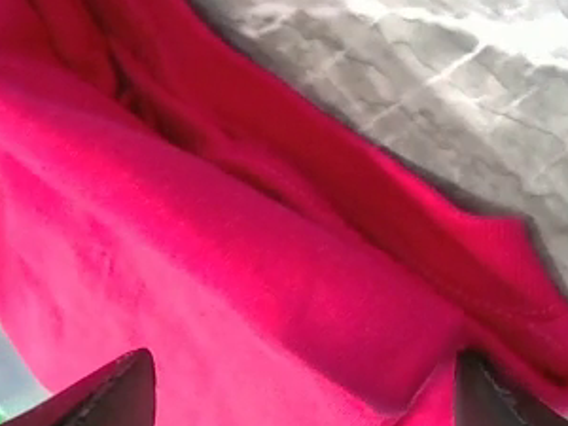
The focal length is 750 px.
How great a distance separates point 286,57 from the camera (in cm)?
16.1

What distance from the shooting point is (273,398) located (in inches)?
8.00

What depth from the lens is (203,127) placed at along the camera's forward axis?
178 mm

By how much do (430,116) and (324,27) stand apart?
0.093 feet

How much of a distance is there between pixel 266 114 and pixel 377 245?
0.126 feet

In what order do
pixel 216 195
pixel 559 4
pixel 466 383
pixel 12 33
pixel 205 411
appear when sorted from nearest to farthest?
pixel 559 4, pixel 466 383, pixel 216 195, pixel 12 33, pixel 205 411

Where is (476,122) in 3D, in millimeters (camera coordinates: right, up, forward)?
(33, 16, 129)

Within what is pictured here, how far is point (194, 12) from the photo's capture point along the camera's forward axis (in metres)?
0.177

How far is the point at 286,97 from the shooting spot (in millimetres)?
162

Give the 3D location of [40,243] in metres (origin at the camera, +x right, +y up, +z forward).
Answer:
(-0.080, -0.010, 0.249)

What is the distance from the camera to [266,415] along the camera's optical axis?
0.211 m

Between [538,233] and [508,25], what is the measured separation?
37 mm

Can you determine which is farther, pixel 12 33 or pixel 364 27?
pixel 12 33

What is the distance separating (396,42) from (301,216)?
4.2 centimetres

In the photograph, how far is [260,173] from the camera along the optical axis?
6.60 inches

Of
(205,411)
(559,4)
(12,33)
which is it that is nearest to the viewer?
(559,4)

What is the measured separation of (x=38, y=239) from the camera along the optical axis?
0.248 m

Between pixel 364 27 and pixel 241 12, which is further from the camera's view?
pixel 241 12

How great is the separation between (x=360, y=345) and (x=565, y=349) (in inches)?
1.51

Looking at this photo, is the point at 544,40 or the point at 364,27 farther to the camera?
the point at 364,27

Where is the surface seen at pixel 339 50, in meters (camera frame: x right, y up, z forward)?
(0.011, 0.031, 0.147)

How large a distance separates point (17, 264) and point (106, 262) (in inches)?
2.28

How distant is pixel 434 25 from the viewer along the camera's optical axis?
0.127m
